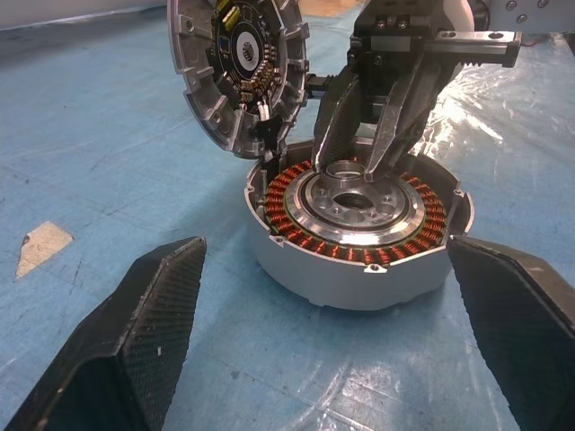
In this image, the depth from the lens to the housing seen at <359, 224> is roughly 140 millimeters.
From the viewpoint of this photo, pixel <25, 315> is 139 millimeters away.
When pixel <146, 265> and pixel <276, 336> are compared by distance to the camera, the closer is pixel <146, 265>.
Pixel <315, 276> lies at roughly 124 millimeters from the camera.
